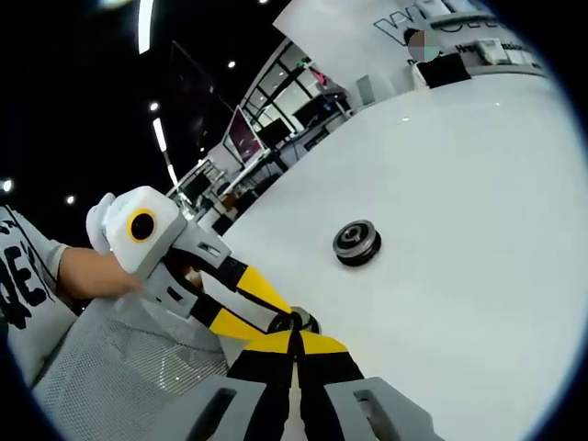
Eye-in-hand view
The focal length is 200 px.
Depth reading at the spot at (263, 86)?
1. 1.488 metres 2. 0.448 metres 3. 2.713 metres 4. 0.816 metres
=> 3. 2.713 metres
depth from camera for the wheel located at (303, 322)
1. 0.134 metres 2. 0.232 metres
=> 1. 0.134 metres
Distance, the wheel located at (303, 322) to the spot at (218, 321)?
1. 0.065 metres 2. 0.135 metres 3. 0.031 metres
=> 1. 0.065 metres
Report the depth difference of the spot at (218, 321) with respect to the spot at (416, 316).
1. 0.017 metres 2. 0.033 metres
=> 2. 0.033 metres
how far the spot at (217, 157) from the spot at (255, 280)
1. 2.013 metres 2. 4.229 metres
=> 2. 4.229 metres
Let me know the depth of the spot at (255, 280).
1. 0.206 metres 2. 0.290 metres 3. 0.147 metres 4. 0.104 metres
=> 3. 0.147 metres
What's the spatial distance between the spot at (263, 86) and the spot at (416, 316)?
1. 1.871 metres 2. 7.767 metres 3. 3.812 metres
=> 3. 3.812 metres
